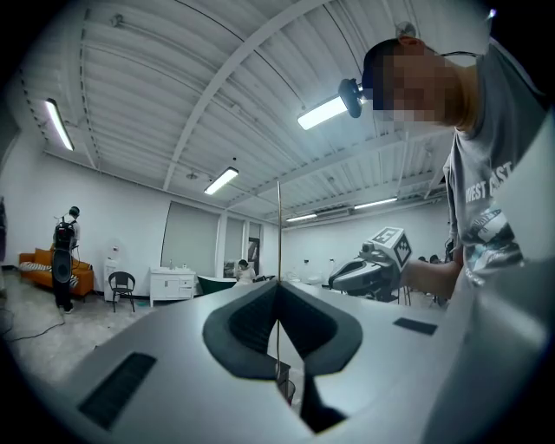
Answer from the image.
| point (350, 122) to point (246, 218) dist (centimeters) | 424.9 |
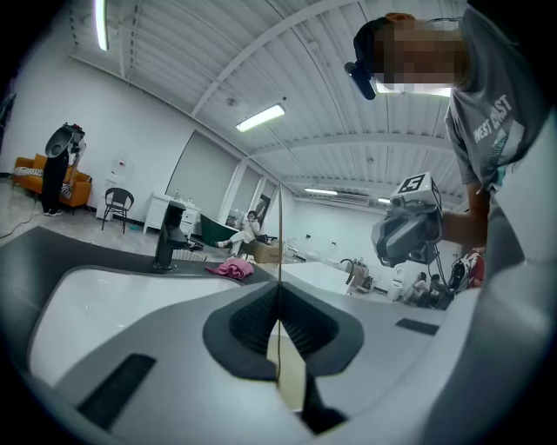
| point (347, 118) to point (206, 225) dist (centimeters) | 342.6 |
